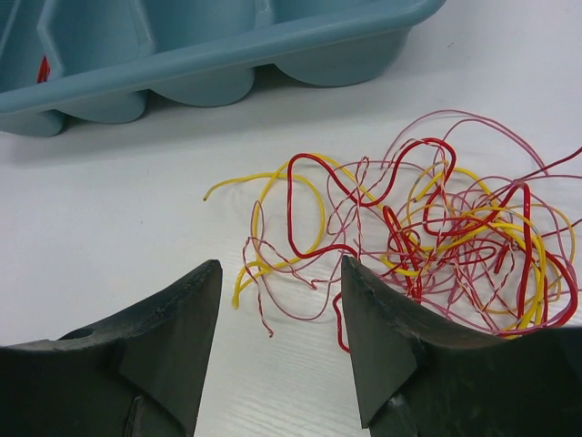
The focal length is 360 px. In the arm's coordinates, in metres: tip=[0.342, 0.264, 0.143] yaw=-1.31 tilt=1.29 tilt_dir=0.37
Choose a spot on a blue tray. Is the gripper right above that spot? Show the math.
Blue tray: pixel (195, 52)
Going straight down, the gripper lands at: (346, 309)
Offset right in the image ≈ -0.070 m
Offset up in the image ≈ 0.164 m
Image right, in the arm's axes = (cos(yaw), sin(yaw)) = (cos(-1.31), sin(-1.31)) = (0.258, -0.966)
Image up, in the arm's axes = (-sin(yaw), cos(yaw)) = (0.966, 0.258)
Move = offset right * image right + offset up * image up = -0.070 * (0.258, -0.966) + 0.164 * (0.966, 0.258) = (0.140, 0.110) m
New position = tip + move = (0.342, 0.264) + (0.140, 0.110) = (0.482, 0.374) m
Length of the move = sqrt(0.140^2 + 0.110^2) = 0.178 m
Lined up (within 0.02 m)? 0.178 >= 0.02, so no
